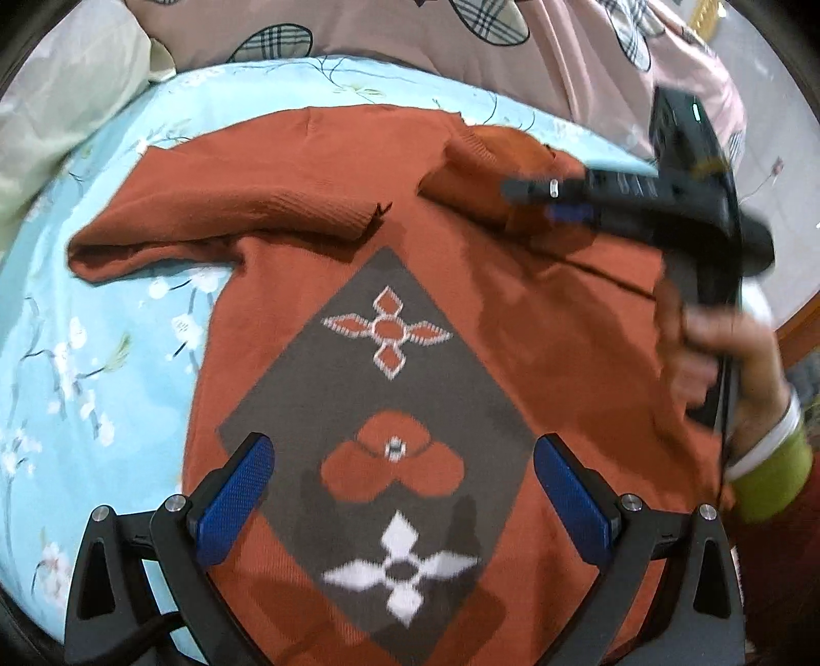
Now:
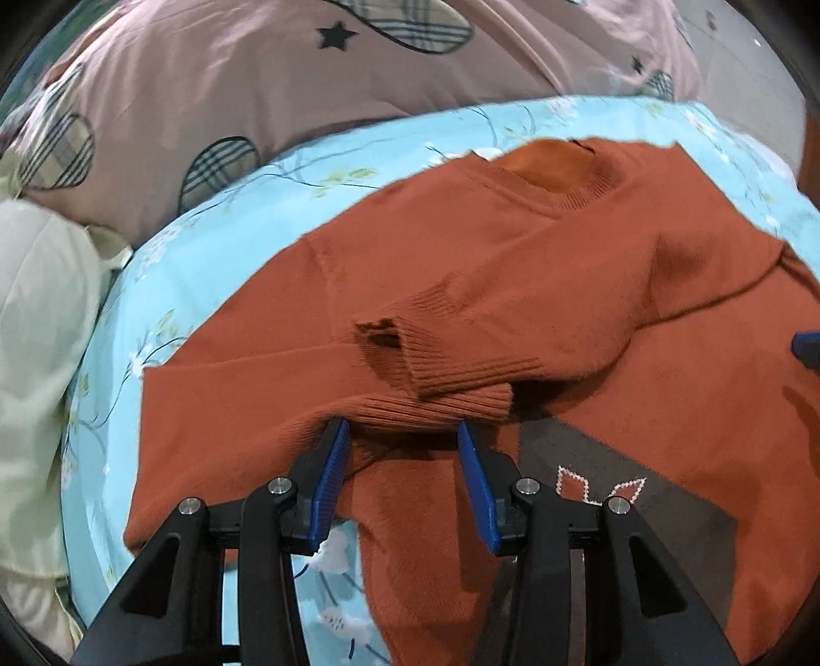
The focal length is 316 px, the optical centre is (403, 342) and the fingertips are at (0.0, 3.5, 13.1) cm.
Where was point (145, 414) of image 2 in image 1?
[133, 173]
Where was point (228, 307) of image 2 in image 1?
[231, 129]
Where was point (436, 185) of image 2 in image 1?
[417, 118]
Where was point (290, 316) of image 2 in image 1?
[271, 146]
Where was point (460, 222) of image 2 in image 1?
[416, 144]
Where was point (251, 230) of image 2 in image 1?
[275, 92]
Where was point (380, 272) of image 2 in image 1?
[343, 145]
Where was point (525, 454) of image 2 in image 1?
[367, 269]
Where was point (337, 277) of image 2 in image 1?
[314, 136]
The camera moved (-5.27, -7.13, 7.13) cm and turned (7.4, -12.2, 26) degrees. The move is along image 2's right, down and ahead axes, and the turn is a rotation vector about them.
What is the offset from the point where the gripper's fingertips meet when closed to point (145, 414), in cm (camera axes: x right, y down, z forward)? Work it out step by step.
Match in image 1: (133, 173)
Lens distortion: too large to triangulate
Depth ~ 18.2 cm
Right of the camera ~ -20.4 cm
Down from the camera ~ 5.7 cm
From the fingertips = (right, down, depth) - fingertips = (-20.4, 5.7, 18.2) - (0.0, 3.5, 13.1) = (-20.4, 2.2, 5.1) cm
Between the fingers? no
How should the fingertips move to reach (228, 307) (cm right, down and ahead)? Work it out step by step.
Match in image 1: (231, 129)
Lens distortion: too large to triangulate
Depth ~ 22.0 cm
Right of the camera ~ -13.8 cm
Down from the camera ~ -2.7 cm
From the fingertips = (right, down, depth) - fingertips = (-13.8, -2.7, 22.0) - (0.0, 3.5, 13.1) = (-13.8, -6.2, 8.9) cm
Between the fingers? no
